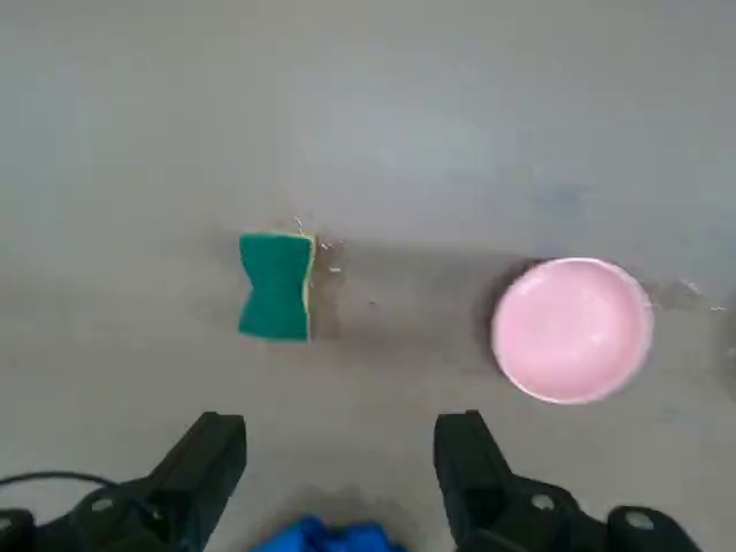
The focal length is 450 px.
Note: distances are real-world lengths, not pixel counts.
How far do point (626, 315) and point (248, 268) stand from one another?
0.351 m

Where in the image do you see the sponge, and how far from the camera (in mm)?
(276,286), 420 mm

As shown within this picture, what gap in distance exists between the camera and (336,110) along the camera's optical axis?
41.1cm

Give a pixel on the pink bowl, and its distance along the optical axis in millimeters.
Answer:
(573,330), 428 millimeters

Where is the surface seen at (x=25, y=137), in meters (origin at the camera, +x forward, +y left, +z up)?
(0.426, 0.334, 0.139)

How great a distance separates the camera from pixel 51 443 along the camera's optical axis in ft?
1.618

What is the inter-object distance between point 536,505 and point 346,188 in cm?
36.4

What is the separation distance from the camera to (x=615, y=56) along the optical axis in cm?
39.3

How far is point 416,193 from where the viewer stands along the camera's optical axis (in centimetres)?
42.3

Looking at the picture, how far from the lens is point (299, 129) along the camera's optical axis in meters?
0.415

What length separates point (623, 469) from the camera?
0.474 metres

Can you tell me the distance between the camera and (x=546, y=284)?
1.390 feet

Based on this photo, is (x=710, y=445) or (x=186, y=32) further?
(x=710, y=445)

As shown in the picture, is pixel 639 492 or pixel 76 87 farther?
pixel 639 492

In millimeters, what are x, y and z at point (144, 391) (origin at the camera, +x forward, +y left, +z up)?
(476, 245, -119)

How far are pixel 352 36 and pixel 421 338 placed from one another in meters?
0.292

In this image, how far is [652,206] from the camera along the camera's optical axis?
41.8 cm

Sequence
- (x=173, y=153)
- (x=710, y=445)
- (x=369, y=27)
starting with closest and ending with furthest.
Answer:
(x=369, y=27) → (x=173, y=153) → (x=710, y=445)

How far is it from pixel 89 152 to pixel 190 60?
134mm
